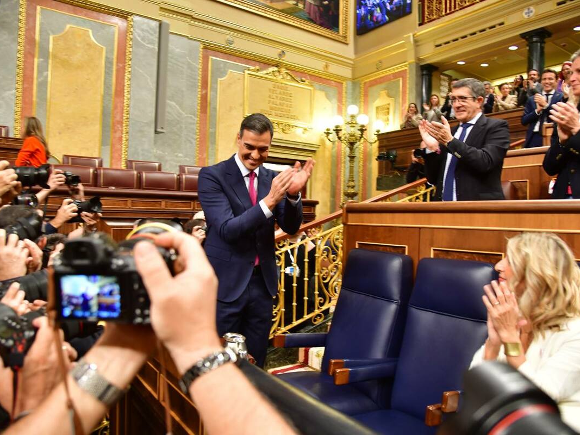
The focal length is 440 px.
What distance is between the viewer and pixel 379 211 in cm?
234

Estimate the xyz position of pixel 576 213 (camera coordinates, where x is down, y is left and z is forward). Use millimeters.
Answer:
(-14, -1006, 1504)

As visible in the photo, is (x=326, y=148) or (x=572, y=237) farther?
(x=326, y=148)

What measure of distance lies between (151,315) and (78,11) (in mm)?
7669

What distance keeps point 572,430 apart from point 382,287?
5.43 feet

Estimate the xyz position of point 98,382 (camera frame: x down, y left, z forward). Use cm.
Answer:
(19, 22, 51)

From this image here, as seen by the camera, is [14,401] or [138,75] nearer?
[14,401]

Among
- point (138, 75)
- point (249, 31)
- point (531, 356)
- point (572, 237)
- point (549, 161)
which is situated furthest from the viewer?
point (249, 31)

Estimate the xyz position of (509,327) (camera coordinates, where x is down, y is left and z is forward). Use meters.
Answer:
(0.31, -0.62, 1.22)

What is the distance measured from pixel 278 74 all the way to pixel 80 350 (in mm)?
8354

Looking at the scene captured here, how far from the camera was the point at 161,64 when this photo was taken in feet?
23.4

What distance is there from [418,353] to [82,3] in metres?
7.25

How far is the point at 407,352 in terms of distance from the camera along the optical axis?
1.69 metres

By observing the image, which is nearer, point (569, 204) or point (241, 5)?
point (569, 204)

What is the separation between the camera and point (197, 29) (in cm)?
773

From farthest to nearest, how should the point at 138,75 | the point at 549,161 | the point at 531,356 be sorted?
the point at 138,75 → the point at 549,161 → the point at 531,356

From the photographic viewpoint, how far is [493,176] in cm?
223

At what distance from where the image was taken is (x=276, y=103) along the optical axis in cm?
876

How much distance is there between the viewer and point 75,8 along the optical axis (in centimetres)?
668

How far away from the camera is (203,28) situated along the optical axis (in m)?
7.81

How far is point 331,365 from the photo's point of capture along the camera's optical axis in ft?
5.25

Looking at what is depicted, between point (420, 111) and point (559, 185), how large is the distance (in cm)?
699

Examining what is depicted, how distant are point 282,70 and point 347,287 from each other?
7.49 meters
